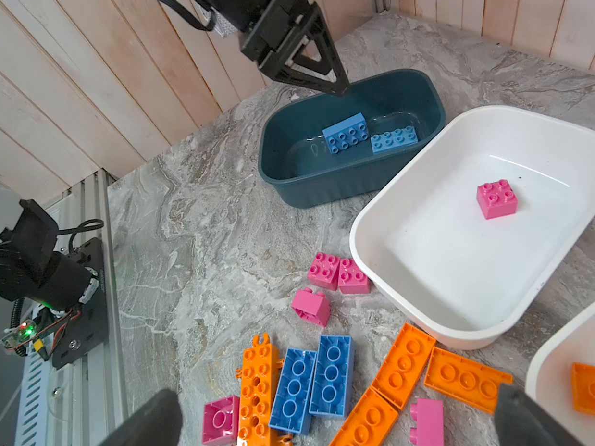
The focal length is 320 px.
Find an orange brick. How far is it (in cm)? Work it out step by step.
Position in the image: (409, 354)
Edge pixels: (386, 357), (420, 375)
Apparent size = sqrt((420 - 386)**2 + (375 - 357)**2) = 38 px
Actual size ~ 3.3 cm
Distance = focal length * actual size / apparent size = 320 * 3.3 / 38 = 27.8 cm
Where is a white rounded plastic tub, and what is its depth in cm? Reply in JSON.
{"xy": [460, 268], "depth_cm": 33.4}
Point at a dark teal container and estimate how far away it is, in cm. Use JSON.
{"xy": [396, 100], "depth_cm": 48.7}
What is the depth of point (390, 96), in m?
0.485
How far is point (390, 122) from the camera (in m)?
0.497
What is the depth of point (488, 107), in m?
0.366
